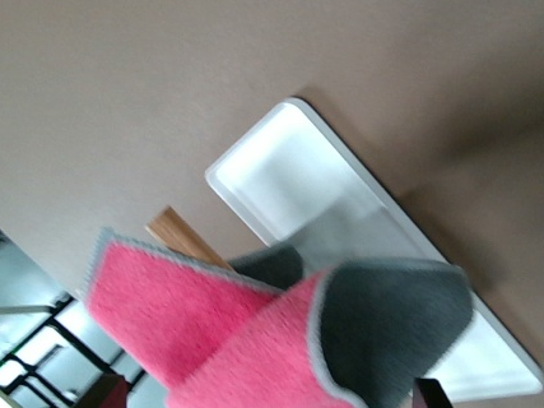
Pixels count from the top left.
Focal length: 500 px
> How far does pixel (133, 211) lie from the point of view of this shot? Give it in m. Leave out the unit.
0.427
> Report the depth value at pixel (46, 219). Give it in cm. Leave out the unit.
52.7
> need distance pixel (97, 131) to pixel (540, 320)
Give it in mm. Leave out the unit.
330
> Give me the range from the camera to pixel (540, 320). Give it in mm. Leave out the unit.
271
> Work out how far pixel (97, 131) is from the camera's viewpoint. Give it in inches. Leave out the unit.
15.1
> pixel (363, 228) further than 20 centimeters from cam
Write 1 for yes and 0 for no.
1
